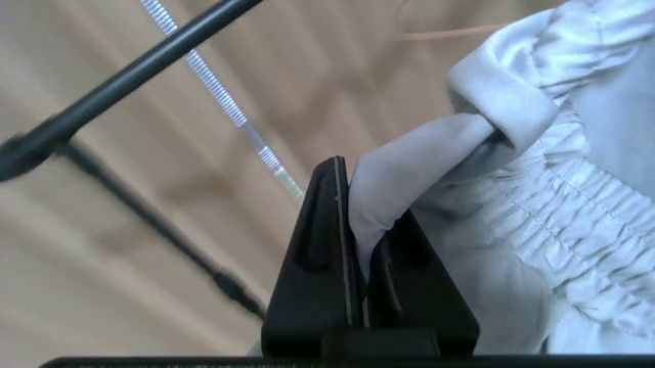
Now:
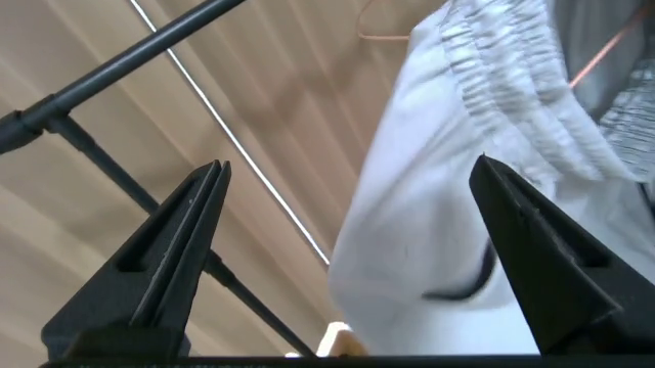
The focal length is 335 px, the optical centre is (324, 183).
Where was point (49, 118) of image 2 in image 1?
[54, 141]
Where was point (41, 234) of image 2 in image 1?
[71, 246]
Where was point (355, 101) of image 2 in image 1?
[395, 102]
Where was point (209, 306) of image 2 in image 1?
[239, 317]
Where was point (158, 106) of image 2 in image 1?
[181, 115]
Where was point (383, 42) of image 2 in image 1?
[428, 35]
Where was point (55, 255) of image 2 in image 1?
[85, 266]
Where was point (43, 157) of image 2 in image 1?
[68, 171]
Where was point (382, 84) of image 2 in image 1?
[426, 82]
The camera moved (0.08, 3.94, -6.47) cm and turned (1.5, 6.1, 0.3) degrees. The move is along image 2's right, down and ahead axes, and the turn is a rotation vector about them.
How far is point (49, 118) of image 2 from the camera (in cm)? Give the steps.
Match in image 1: (54, 141)
Lens distortion: small
Without the rotation = (54, 141) rotated by (-1.5, -6.1, -0.3) degrees = (-10, 148)
Disparity in x = -10 - 49 = -59 px
Pixels from centre = -10 - 324 = -334 px
Depth = (focal length × move right - pixels from centre × move ahead) / disparity = (335 × 0.08 - (-334) × (-6.47)) / (-59) = (26.8 - 2160.98) / (-59) = -2134.18 / (-59) = 36.2 cm
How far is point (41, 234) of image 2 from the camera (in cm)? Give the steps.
Match in image 1: (71, 246)
Lens distortion: small
Without the rotation = (71, 246) rotated by (-1.5, -6.1, -0.3) degrees = (9, 263)
Disparity in x = 9 - 41 = -32 px
Pixels from centre = 9 - 324 = -315 px
Depth = (focal length × move right - pixels from centre × move ahead) / disparity = (335 × 0.08 - (-315) × (-6.47)) / (-32) = (26.8 - 2038.05) / (-32) = -2011.25 / (-32) = 62.9 cm
